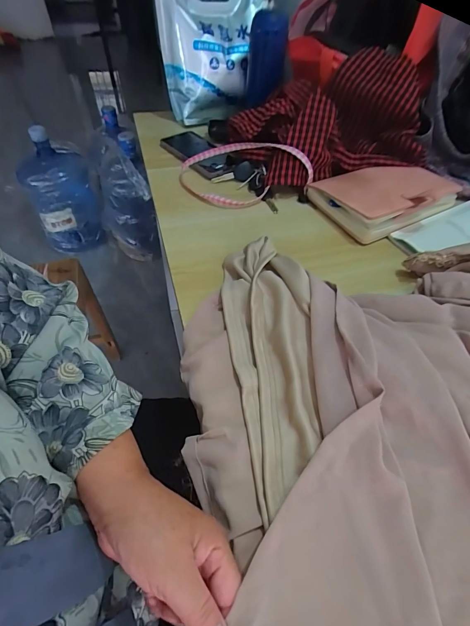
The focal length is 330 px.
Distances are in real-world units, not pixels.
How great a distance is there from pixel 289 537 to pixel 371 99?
654 millimetres

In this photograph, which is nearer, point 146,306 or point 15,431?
point 15,431

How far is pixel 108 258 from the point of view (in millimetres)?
1504

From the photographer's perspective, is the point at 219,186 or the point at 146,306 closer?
the point at 219,186

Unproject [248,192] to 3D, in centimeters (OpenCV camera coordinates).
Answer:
(2.4, -21.0, 57.5)

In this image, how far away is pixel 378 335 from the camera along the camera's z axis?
0.34 metres

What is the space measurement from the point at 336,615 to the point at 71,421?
0.742 feet

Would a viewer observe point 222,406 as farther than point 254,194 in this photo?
No

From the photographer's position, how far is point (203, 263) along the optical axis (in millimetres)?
462

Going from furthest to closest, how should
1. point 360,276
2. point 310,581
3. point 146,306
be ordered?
point 146,306
point 360,276
point 310,581

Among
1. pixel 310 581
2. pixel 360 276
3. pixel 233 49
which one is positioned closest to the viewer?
pixel 310 581

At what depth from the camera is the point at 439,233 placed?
1.634 feet

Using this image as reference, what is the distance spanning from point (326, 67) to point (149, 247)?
3.275 feet

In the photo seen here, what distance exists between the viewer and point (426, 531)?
267 millimetres

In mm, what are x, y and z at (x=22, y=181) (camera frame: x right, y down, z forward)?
(-764, -474, 1187)

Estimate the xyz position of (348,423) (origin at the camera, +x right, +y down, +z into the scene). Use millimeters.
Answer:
(101, 99, 295)

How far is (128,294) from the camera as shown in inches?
55.55

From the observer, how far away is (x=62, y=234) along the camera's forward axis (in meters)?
1.38

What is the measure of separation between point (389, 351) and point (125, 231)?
1.27m

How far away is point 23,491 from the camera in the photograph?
18.3cm

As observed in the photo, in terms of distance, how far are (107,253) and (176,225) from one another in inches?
43.84

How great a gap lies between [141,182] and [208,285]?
916 millimetres

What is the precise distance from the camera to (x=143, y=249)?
4.635ft
